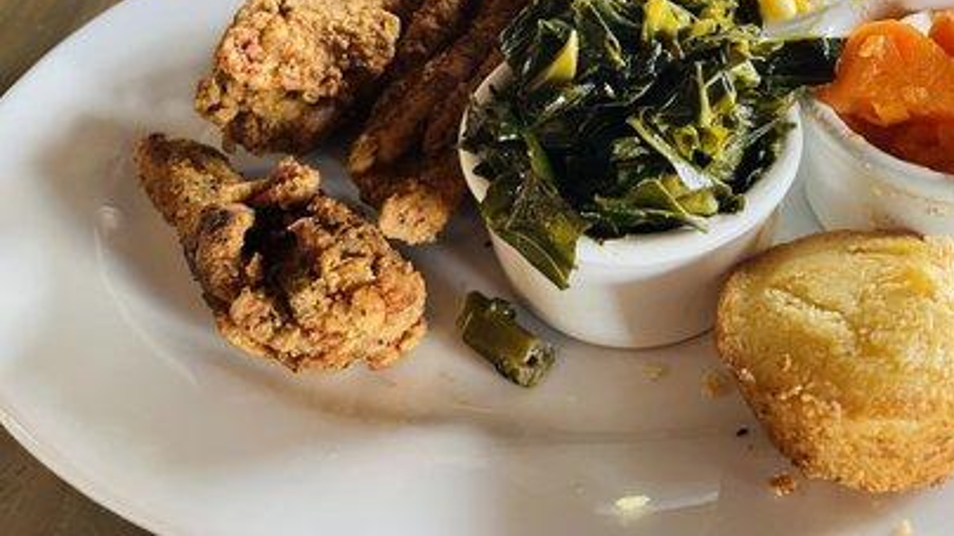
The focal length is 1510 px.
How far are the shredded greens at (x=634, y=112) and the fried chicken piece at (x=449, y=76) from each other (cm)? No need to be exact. 7 cm
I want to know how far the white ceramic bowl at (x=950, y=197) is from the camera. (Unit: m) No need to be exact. 0.36 m
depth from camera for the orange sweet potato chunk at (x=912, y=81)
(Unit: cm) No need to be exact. 37 cm
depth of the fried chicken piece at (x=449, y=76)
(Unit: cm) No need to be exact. 41 cm
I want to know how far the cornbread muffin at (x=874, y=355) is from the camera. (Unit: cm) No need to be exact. 33 cm
